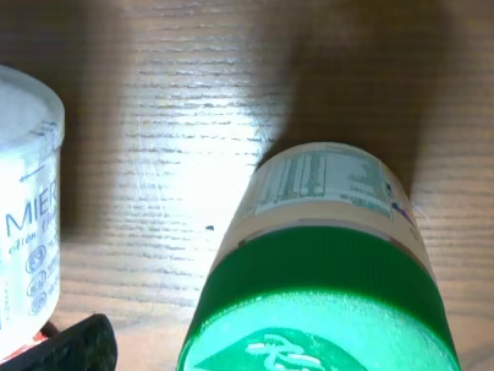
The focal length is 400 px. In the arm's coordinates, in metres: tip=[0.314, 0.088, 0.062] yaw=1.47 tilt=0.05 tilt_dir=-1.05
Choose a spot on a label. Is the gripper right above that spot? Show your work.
Label: pixel (324, 184)
Spot straight below the gripper: (307, 347)
Offset right in the picture ≈ 0.003 m
Offset up in the picture ≈ 0.027 m
Picture right, in the arm's axes = (cos(yaw), sin(yaw)) = (cos(1.47), sin(1.47)) = (0.101, 0.995)
Picture up, in the arm's axes = (-sin(yaw), cos(yaw)) = (-0.995, 0.101)
Move = offset right × picture right + offset up × picture up = 0.003 × (0.101, 0.995) + 0.027 × (-0.995, 0.101) = (-0.027, 0.006) m
Target = tip + move = (0.314, 0.088) + (-0.027, 0.006) = (0.287, 0.094) m
Length of the move = √((-0.027)² + 0.006²) = 0.028 m
Lined up (within 0.02 m)? 0.028 ≥ 0.02, so no
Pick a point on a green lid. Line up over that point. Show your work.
Green lid: pixel (318, 343)
Spot straight below the gripper: (307, 347)
Offset right in the picture ≈ 0.003 m
Offset up in the picture ≈ 0.009 m
Picture right, in the arm's axes = (cos(yaw), sin(yaw)) = (cos(1.47), sin(1.47)) = (0.101, 0.995)
Picture up, in the arm's axes = (-sin(yaw), cos(yaw)) = (-0.995, 0.101)
Move = offset right × picture right + offset up × picture up = 0.003 × (0.101, 0.995) + 0.009 × (-0.995, 0.101) = (-0.009, 0.004) m
Target = tip + move = (0.314, 0.088) + (-0.009, 0.004) = (0.305, 0.092) m
Length of the move = √((-0.009)² + 0.004²) = 0.010 m
Lined up already (within 0.02 m)? 0.010 < 0.02, so yes
